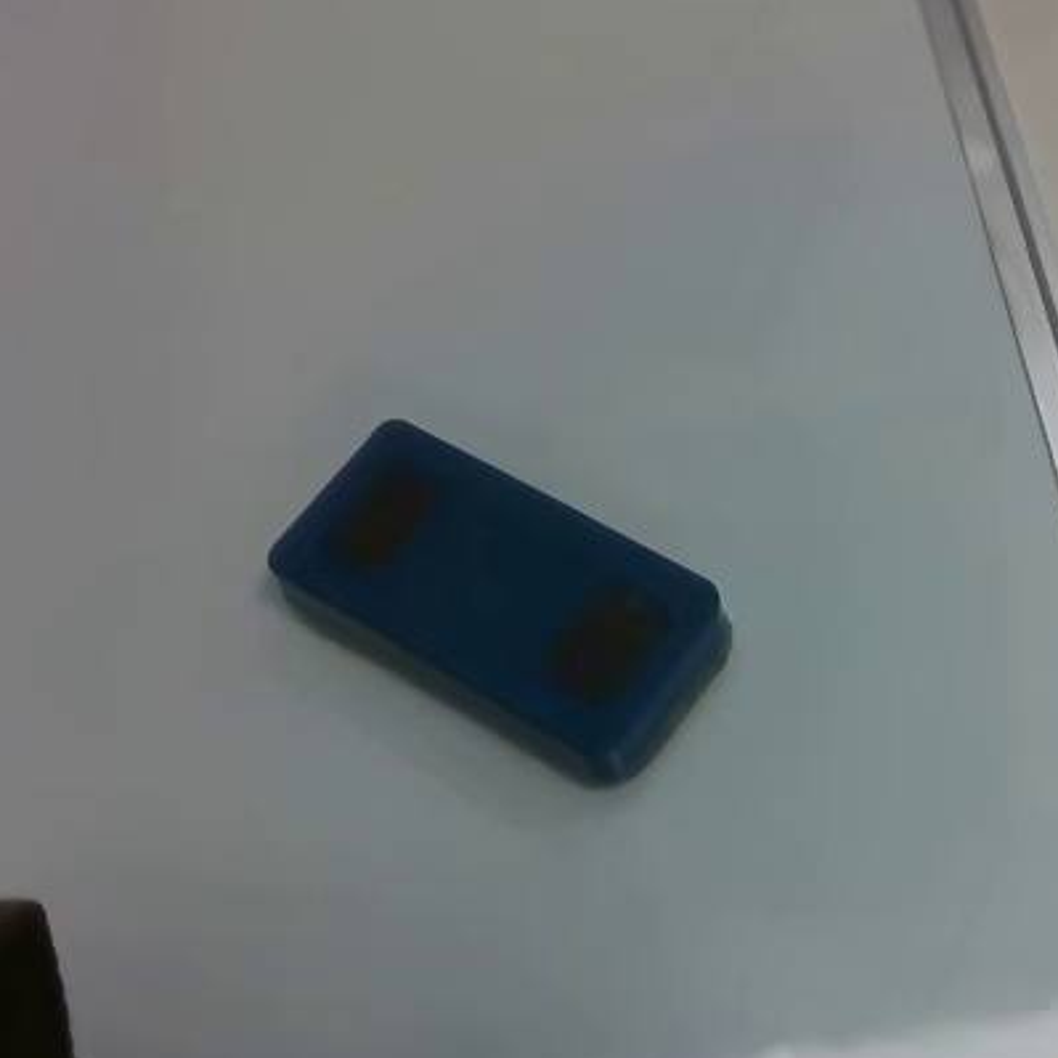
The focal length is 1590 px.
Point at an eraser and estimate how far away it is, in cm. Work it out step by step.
Location: (499, 595)
Edge pixels: (323, 491), (691, 707)
Span in the image = sqrt((691 - 323)^2 + (707 - 491)^2) = 427 px
Physical span: about 11.3 cm
Distance = focal length * physical span / span in the image = 1590 * 11.3 / 427 = 42.1 cm
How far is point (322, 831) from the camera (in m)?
0.40
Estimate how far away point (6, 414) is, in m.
0.47
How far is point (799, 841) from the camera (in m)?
0.38
